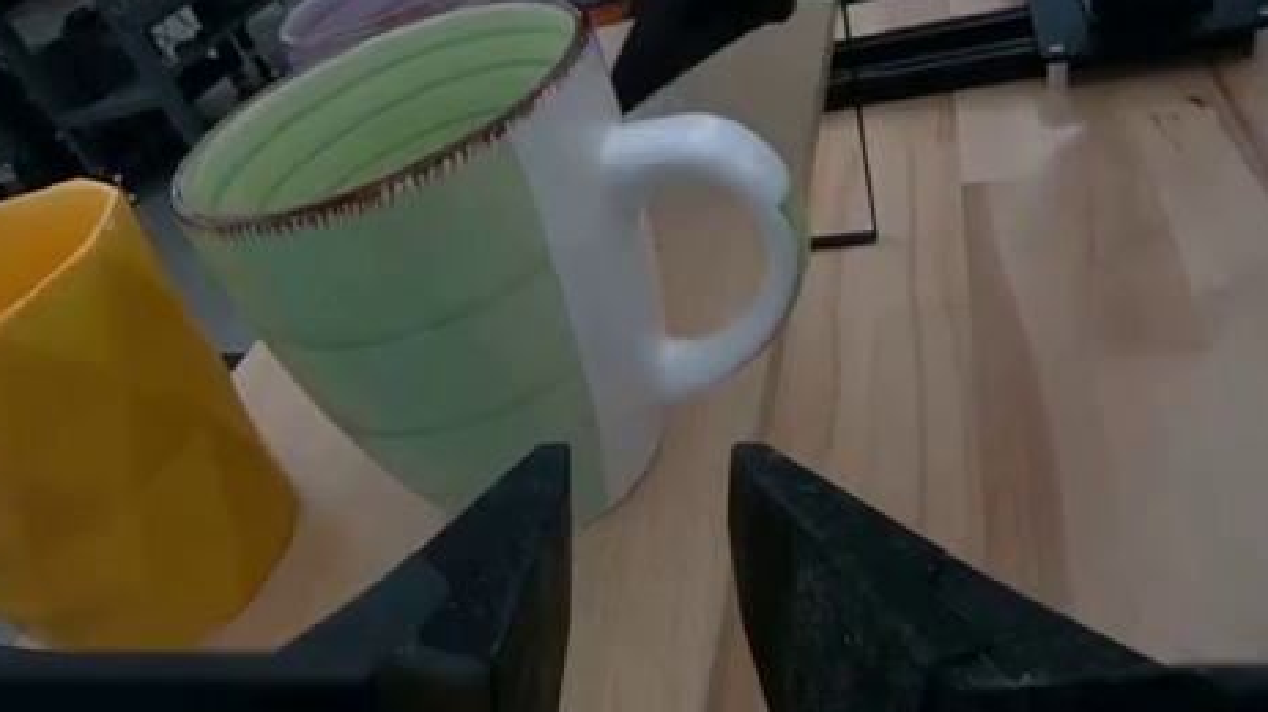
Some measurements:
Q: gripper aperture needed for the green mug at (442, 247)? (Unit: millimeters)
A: about 108 millimeters
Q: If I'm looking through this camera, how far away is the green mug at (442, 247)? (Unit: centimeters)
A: about 14.6 centimeters
